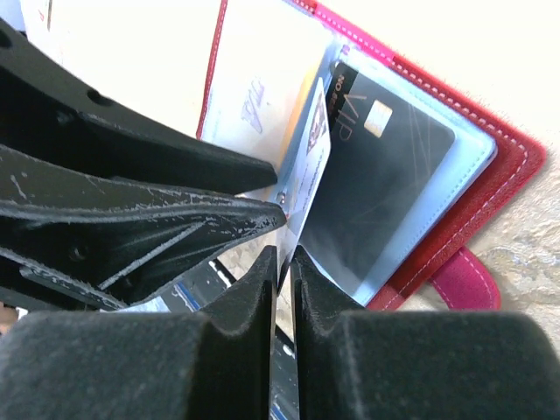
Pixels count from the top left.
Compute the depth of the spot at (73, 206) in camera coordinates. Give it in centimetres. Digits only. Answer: 10.1
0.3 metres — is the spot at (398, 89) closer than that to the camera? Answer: Yes.
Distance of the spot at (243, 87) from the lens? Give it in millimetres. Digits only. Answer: 169
